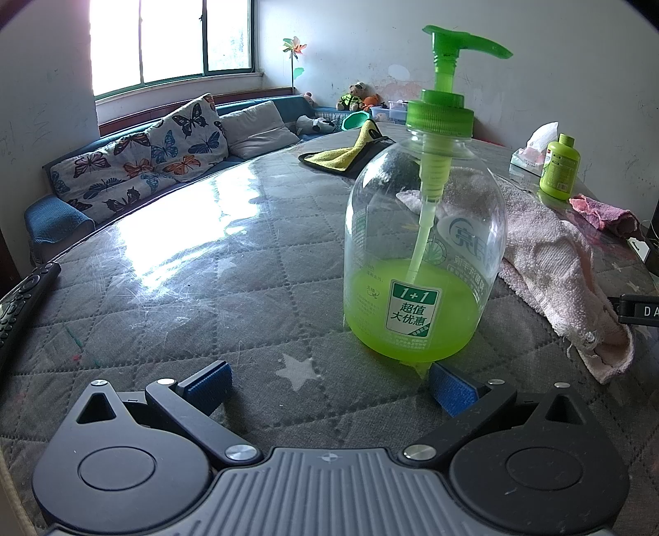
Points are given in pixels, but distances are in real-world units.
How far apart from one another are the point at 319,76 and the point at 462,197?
3.037 metres

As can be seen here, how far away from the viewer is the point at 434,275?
12.7 centimetres

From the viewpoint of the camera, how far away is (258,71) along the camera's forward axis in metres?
2.646

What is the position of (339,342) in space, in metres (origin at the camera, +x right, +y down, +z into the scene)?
(0.004, 0.031, 0.178)

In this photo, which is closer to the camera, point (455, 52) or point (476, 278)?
point (455, 52)

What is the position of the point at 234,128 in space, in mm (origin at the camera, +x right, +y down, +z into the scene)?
(-653, -1071, 1785)

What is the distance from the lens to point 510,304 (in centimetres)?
20.4

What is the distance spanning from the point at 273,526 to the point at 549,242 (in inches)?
8.86

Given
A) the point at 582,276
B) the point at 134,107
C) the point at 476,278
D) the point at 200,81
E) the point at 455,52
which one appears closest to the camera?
the point at 455,52

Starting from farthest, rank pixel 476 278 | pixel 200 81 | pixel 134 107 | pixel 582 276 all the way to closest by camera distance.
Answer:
1. pixel 200 81
2. pixel 134 107
3. pixel 582 276
4. pixel 476 278

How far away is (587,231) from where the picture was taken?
1.076ft

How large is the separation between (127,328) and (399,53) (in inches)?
108.78

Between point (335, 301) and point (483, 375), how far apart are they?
107 millimetres

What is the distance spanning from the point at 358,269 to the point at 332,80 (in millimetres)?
2961

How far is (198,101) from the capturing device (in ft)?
5.077

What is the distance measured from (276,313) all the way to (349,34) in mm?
2915

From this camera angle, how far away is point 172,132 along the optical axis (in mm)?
1439

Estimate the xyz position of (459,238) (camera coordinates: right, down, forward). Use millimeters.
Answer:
(54, -21, 121)

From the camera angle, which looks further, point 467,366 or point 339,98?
point 339,98

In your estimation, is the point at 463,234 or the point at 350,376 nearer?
the point at 463,234

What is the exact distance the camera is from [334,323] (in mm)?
190

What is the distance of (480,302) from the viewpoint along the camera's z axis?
0.146m

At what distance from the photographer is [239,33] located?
2290 millimetres
